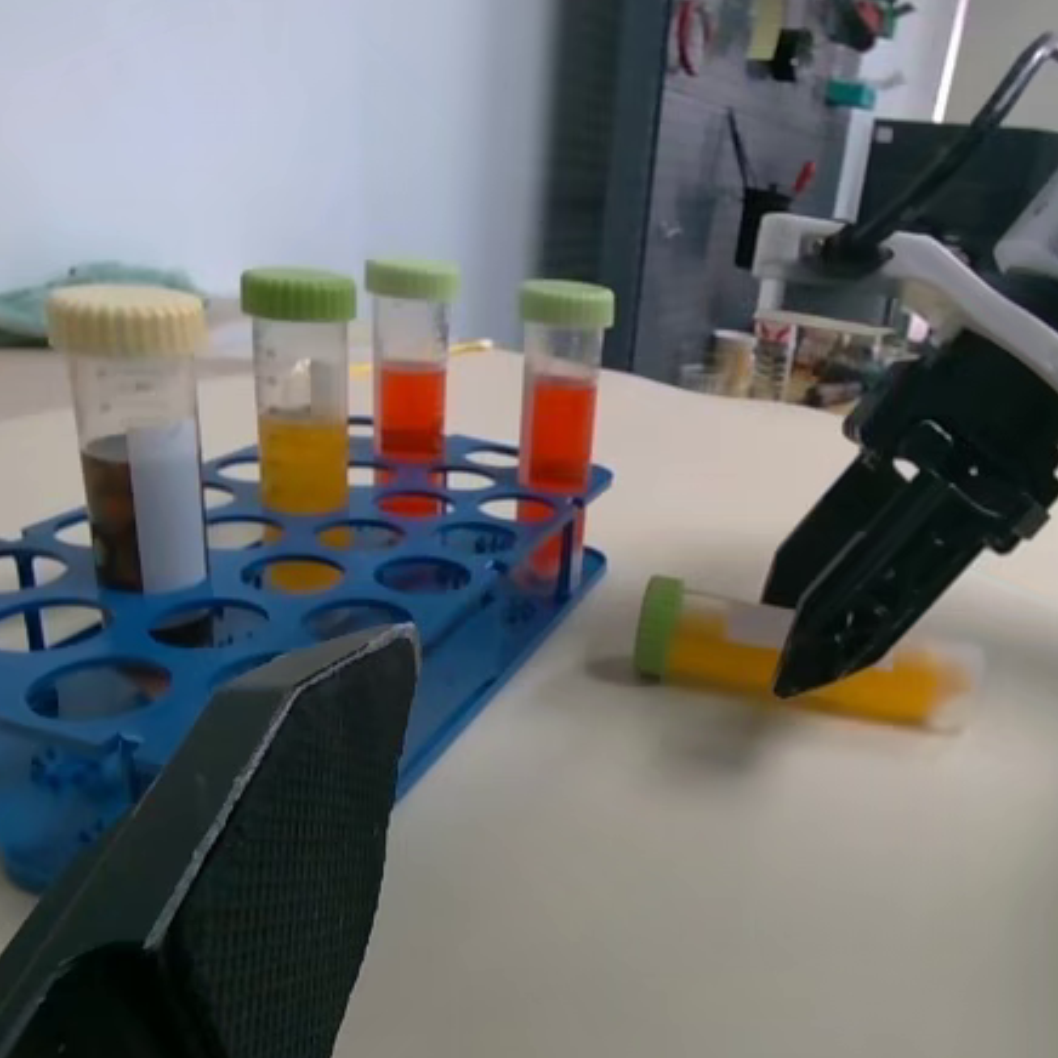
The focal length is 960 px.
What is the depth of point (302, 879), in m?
0.072
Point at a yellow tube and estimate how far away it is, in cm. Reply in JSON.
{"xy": [704, 641], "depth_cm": 31.8}
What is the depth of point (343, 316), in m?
0.296
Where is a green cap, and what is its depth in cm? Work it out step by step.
Position in the image: (275, 292)
Edges: (241, 294), (355, 294)
Span in pixels = 355 − 241 = 114 px
Physical span ≈ 3.3 cm
Depth = focal length × physical span ÷ span in pixels = 960 × 3.3 ÷ 114 = 27.8 cm
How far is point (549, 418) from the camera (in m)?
0.357
